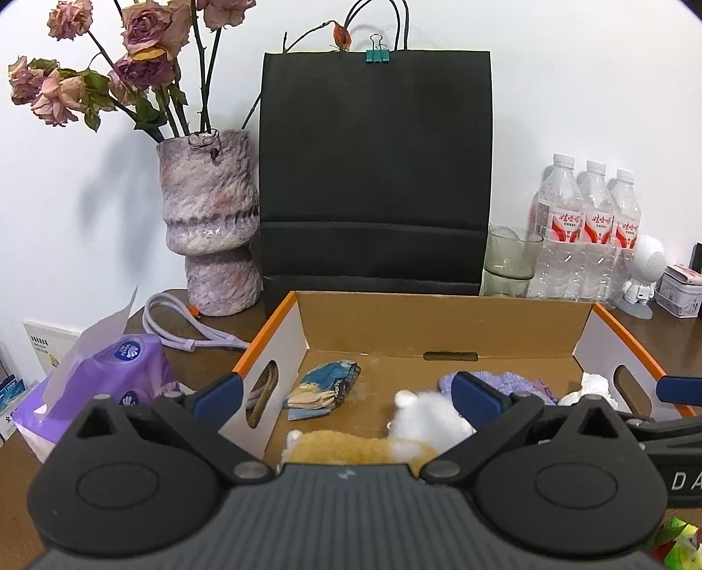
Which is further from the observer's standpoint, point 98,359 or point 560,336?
point 560,336

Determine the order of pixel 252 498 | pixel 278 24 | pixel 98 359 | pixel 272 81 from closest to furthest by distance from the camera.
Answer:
pixel 252 498 < pixel 98 359 < pixel 272 81 < pixel 278 24

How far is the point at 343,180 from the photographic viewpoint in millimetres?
341

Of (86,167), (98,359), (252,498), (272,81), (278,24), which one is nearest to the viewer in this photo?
(252,498)

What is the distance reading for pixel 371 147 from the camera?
0.33m

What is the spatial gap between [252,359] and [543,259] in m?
0.40

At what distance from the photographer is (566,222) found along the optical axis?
37.3 cm

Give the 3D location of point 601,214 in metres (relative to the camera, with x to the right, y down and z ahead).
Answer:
(0.368, -0.116, 0.360)

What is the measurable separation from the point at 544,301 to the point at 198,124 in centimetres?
53.6

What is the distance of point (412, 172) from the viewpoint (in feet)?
1.08

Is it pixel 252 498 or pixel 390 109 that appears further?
pixel 390 109

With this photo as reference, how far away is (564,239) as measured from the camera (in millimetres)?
383

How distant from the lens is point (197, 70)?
1.277ft

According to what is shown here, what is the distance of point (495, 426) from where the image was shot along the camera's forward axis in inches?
2.93

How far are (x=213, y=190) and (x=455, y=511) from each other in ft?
1.27

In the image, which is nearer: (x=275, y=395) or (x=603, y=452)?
(x=603, y=452)

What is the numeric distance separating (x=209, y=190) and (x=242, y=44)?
0.25 m

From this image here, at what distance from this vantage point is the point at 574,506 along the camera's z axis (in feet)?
0.13

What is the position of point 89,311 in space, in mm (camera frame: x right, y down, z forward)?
(-630, 41, 614)

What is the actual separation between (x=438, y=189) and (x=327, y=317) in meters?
0.18

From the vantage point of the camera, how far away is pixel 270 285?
386 millimetres

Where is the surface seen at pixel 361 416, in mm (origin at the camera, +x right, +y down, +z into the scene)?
(12, 104, 265)

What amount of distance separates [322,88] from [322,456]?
0.34 m
